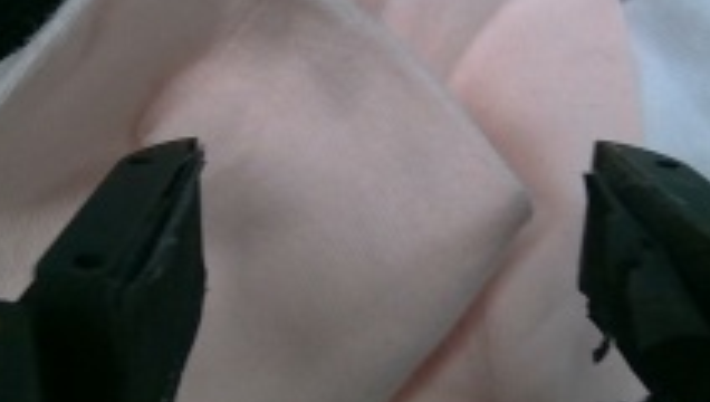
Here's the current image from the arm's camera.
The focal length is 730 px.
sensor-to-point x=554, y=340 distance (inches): 4.5
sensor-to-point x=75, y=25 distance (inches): 3.6
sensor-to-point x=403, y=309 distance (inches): 4.4
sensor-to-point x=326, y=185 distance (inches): 4.4
